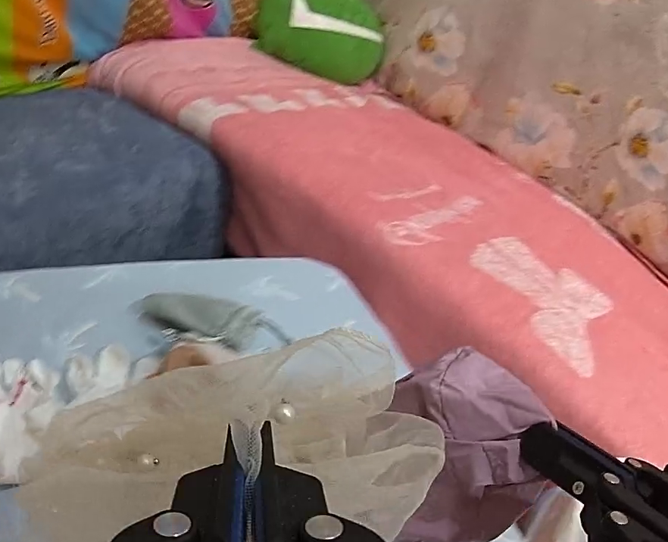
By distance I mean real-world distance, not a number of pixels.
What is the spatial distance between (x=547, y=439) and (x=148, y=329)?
32.8 centimetres

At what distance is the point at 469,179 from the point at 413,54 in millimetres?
473

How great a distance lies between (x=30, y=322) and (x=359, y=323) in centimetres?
32.6

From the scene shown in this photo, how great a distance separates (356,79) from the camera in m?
1.193

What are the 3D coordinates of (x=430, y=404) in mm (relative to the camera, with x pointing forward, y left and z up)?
(188, -42, -55)

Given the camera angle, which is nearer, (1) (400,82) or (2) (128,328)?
(2) (128,328)

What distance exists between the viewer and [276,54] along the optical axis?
1122 mm

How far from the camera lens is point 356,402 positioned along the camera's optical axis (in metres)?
0.153

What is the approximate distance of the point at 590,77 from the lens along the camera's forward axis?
0.879 m

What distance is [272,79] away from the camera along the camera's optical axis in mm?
943

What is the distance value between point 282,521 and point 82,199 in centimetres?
58.7

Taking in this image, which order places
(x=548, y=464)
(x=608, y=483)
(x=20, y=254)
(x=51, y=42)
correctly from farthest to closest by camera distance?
(x=51, y=42) > (x=20, y=254) > (x=548, y=464) > (x=608, y=483)

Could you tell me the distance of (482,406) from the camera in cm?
18.5

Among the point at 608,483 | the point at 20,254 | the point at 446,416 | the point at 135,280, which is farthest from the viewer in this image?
the point at 20,254

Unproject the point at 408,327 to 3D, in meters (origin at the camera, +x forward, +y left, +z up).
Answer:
(0.575, -0.094, -0.069)

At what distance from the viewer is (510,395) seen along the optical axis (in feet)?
0.614

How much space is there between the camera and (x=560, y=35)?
88.0 centimetres

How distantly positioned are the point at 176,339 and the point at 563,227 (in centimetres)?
79.4

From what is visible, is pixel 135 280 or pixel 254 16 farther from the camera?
pixel 254 16

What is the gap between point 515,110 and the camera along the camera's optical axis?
1039 millimetres

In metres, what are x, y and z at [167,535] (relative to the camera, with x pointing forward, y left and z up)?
(0.067, 0.028, -0.046)

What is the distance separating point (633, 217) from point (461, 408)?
3.363 feet
